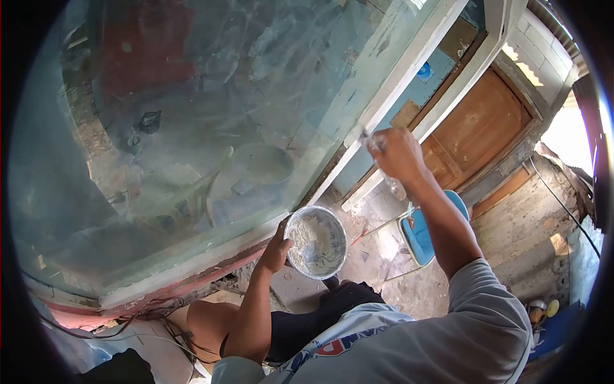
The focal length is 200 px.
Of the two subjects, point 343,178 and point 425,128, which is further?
point 343,178

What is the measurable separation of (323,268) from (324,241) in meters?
0.085

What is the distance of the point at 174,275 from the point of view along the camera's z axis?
0.410 metres

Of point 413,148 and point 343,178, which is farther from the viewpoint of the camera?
point 343,178

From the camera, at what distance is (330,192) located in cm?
169.9

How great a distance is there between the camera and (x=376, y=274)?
4.737ft

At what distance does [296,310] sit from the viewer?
2.185 feet

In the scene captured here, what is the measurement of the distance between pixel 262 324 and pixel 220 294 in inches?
14.25

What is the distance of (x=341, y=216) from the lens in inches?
65.02

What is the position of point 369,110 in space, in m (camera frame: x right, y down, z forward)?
(0.119, -0.145, 0.359)

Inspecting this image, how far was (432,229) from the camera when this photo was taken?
11.87 inches

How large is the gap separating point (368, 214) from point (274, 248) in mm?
1481

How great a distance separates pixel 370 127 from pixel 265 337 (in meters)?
0.505

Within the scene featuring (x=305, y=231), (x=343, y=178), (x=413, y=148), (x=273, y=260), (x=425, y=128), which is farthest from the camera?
(x=343, y=178)

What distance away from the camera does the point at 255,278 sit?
16.02 inches

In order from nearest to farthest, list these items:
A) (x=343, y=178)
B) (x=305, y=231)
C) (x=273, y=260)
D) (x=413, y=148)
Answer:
(x=413, y=148), (x=273, y=260), (x=305, y=231), (x=343, y=178)

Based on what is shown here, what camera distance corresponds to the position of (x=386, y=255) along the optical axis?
1599 millimetres

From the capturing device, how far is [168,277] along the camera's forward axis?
1.309ft

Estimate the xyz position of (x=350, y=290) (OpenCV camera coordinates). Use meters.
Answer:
(0.154, 0.404, 0.653)

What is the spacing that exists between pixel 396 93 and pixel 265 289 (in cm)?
50.2

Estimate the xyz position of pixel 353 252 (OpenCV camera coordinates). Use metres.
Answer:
(0.355, 0.555, 1.499)

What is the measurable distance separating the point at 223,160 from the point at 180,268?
1133 millimetres

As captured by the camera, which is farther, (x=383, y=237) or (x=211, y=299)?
(x=383, y=237)
